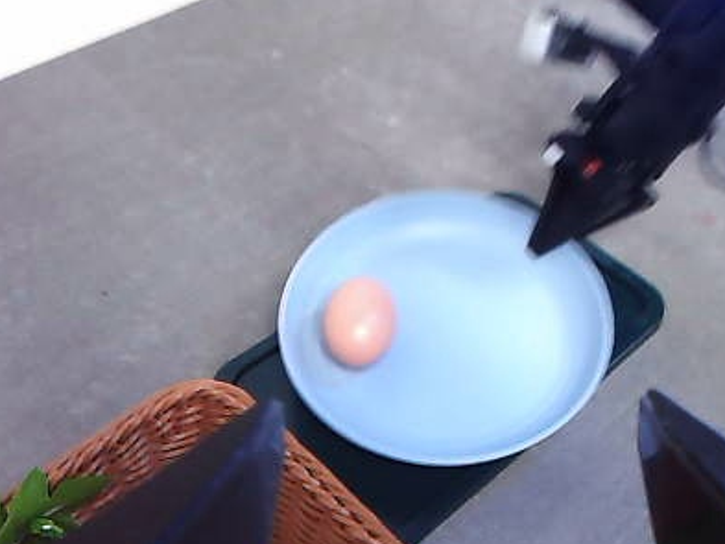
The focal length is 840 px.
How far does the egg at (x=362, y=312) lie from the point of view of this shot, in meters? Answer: Depth: 0.523 m.
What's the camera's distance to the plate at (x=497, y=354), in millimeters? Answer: The depth is 542 mm.
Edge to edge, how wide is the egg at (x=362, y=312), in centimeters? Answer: Close to 4.5 cm.
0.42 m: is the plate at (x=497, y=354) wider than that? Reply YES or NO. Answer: NO
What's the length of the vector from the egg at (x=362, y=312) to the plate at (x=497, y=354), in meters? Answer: roughly 0.092 m
